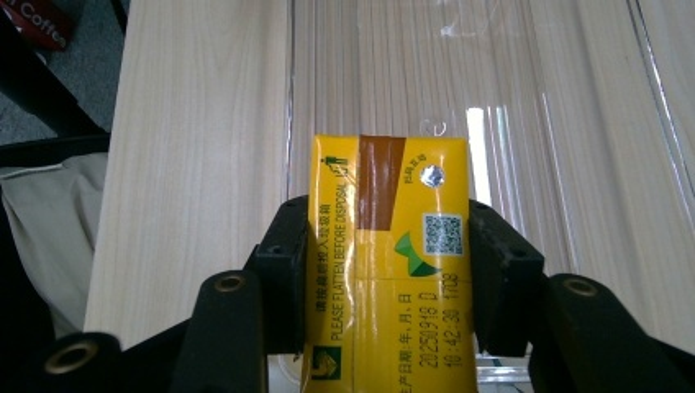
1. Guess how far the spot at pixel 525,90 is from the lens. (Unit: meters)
0.234m
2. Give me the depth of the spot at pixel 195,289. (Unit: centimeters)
20.3cm
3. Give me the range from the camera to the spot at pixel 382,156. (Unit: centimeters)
7.6cm
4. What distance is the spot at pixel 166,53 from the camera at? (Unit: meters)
0.244m
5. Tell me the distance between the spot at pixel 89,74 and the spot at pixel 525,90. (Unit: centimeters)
113.9cm
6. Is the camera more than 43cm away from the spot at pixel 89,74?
Yes
